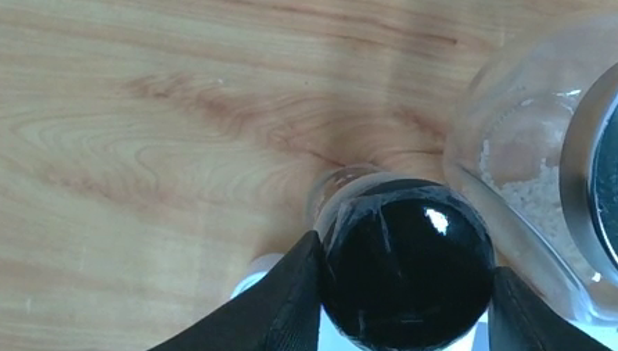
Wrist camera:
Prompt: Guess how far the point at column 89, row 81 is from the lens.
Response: 0.233 m.

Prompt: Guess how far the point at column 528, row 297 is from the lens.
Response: 0.110 m.

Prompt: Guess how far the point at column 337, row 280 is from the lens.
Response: 0.130 m.

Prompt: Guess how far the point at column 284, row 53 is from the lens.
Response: 0.233 m.

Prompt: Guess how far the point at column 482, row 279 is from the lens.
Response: 0.127 m.

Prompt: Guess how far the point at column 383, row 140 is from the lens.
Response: 0.235 m.

